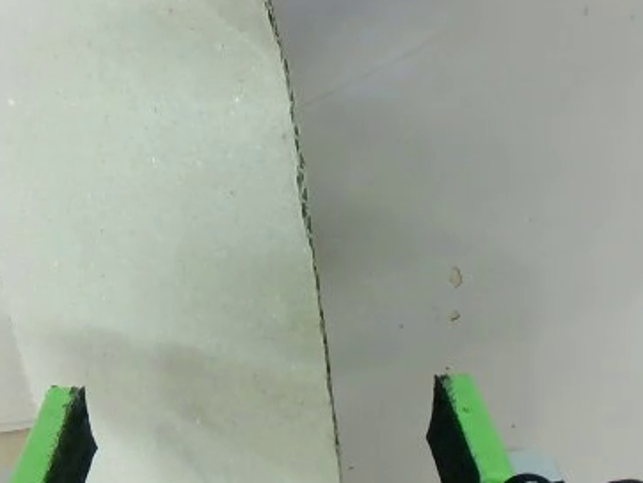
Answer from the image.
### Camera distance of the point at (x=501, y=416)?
0.361 metres.

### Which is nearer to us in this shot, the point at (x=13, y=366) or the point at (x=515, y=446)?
The point at (x=13, y=366) is in front.

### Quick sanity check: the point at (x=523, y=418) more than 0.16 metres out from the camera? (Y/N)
Y

